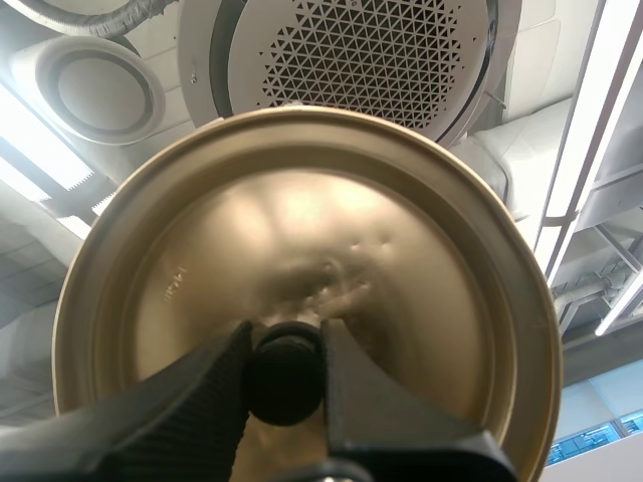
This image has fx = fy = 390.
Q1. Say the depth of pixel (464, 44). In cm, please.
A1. Somewhere near 89.7 cm.

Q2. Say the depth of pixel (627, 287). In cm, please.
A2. Somewhere near 253.2 cm.

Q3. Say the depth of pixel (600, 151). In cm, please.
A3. Somewhere near 134.2 cm.

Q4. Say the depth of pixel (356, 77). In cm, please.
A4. Somewhere near 88.8 cm.

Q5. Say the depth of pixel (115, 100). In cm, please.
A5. Somewhere near 108.4 cm.

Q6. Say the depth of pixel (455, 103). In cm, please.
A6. Somewhere near 102.3 cm.

